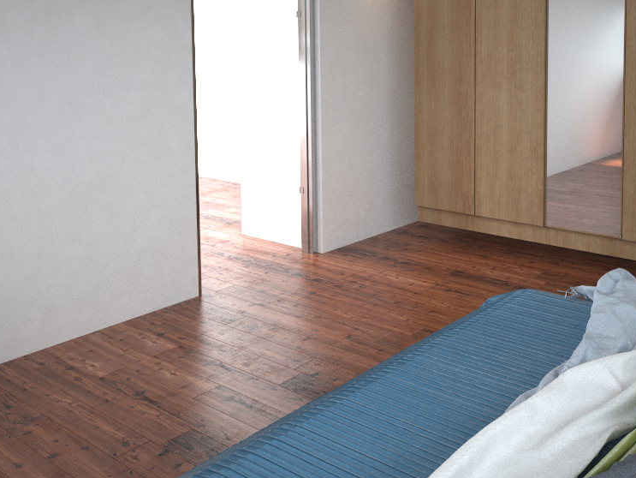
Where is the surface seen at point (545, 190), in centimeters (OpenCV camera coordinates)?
(128, -27, 417)

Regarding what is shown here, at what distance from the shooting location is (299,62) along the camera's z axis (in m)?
4.36

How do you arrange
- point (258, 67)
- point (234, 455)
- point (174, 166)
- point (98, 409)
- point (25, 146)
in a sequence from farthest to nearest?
point (258, 67)
point (174, 166)
point (25, 146)
point (98, 409)
point (234, 455)

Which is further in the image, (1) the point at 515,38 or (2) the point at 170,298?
(1) the point at 515,38

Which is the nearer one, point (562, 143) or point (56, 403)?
point (56, 403)

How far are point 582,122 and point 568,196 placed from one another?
42 cm

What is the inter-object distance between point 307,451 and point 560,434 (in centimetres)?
60

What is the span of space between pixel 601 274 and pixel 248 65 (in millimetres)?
2455

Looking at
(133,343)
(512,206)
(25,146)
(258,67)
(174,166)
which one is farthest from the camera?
(258,67)

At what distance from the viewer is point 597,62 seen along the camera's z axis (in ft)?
12.5

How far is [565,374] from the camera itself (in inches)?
82.4

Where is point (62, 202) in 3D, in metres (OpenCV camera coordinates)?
(-1.10, -0.16, 3.27)

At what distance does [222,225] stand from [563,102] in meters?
2.49

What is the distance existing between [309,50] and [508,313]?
2.16 m

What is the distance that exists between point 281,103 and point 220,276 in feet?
3.72

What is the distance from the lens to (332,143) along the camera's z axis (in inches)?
178

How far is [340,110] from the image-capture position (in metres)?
4.51

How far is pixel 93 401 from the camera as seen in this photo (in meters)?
2.89

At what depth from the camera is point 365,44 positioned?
4.59m

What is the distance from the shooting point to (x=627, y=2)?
3.61 meters

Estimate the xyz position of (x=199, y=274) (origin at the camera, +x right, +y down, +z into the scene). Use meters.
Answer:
(-0.61, 0.17, 3.97)

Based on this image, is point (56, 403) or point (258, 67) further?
point (258, 67)

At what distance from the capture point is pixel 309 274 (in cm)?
423
